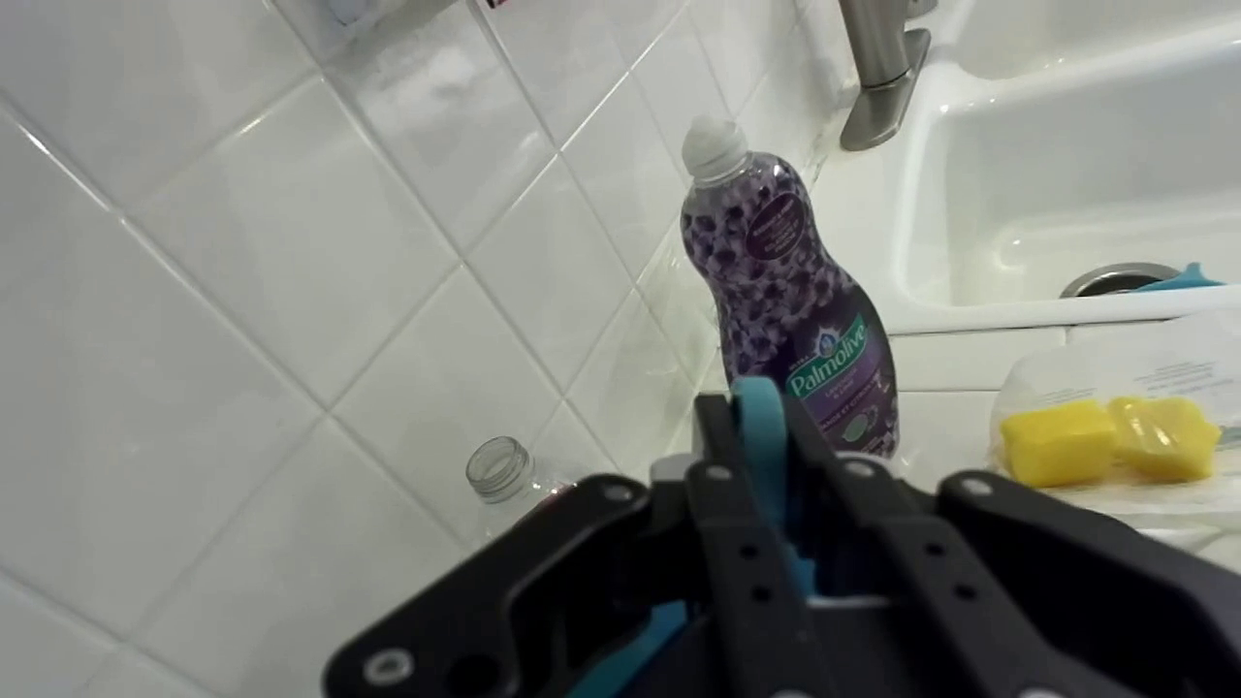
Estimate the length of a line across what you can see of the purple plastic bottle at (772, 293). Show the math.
Physical size ≈ 7.1 cm
Opposite edges: (717, 311), (845, 270)
Size in the image = sqrt((845 - 717)^2 + (311 - 270)^2) = 134 px
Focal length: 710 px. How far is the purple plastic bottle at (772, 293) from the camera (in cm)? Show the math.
Distance = focal length * physical size / size in the image = 710 * 7.1 / 134 = 37.6 cm
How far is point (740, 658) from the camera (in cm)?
7.5
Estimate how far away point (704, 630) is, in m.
0.090
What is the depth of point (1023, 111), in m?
0.742
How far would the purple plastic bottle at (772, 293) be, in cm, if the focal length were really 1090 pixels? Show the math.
Distance = focal length * physical size / size in the image = 1090 * 7.1 / 134 = 57.8 cm
